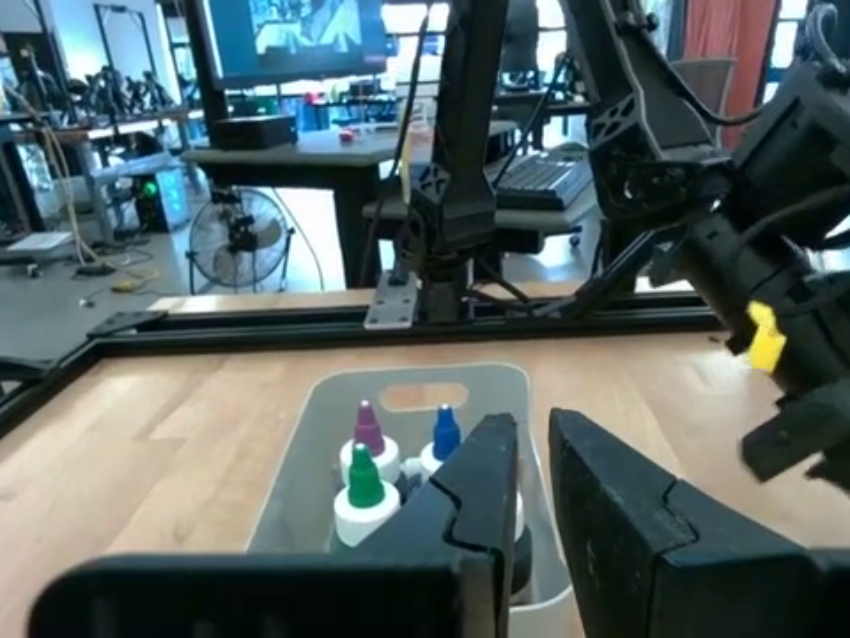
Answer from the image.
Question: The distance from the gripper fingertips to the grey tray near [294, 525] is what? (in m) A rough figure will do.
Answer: about 0.22 metres

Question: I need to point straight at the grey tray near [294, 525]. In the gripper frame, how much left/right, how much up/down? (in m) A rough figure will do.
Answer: 0.10 metres to the left, 0.14 metres down

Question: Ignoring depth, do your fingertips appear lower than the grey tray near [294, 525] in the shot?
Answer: no

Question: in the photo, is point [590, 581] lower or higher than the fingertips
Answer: lower

